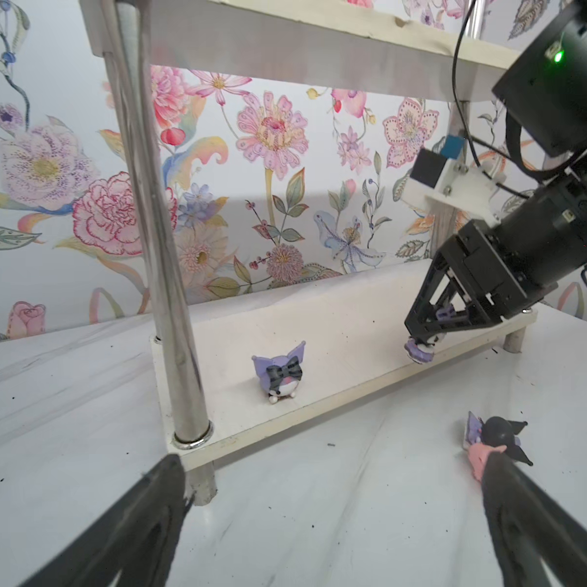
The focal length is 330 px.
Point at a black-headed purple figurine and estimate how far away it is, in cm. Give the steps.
Position in the image: (279, 372)
Opposite edges: (280, 356), (292, 397)
Size in the image = √((292 − 280)² + (397 − 356)²) = 43 px
True size ≈ 3.6 cm
Depth = focal length × true size / size in the image = 330 × 3.6 / 43 = 27.6 cm
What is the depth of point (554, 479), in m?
0.315
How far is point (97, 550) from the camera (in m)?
0.063
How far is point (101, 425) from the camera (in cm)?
35.4
